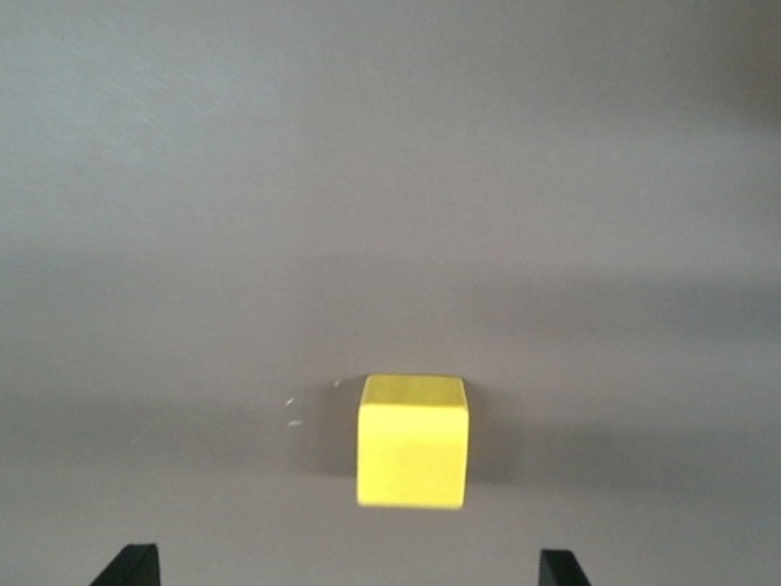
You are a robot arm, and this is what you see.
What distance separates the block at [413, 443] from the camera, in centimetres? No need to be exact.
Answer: around 29 cm
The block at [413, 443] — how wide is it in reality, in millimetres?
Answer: around 49 mm
